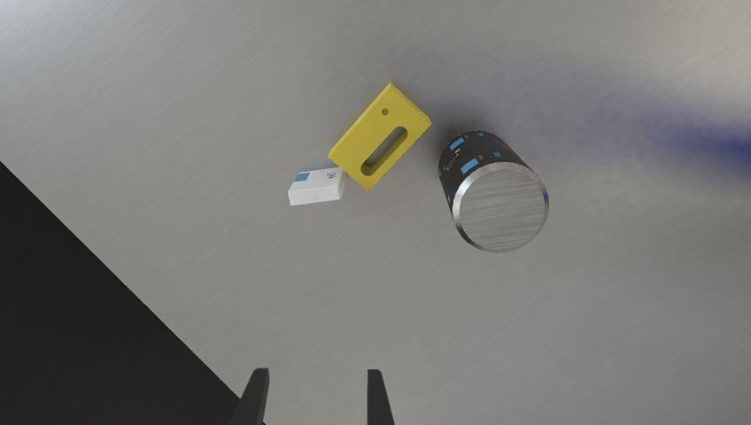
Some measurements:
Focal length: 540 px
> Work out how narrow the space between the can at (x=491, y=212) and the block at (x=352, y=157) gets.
2.7 centimetres
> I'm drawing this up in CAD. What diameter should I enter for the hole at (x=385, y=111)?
0.6 centimetres
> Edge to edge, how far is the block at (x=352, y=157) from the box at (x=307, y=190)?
0.4 centimetres
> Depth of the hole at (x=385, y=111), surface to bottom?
0.3 centimetres
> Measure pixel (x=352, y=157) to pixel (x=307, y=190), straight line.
4.9 centimetres
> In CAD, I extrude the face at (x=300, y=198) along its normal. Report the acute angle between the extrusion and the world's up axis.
0 degrees
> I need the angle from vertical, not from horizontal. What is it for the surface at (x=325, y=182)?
1 degree
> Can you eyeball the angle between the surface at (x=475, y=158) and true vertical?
0 degrees
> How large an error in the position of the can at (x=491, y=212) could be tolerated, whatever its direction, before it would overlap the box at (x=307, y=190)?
8.3 centimetres
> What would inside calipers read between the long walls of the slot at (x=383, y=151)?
1.3 centimetres
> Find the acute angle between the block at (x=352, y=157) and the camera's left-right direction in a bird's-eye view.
48 degrees
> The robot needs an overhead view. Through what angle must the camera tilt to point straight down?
19 degrees
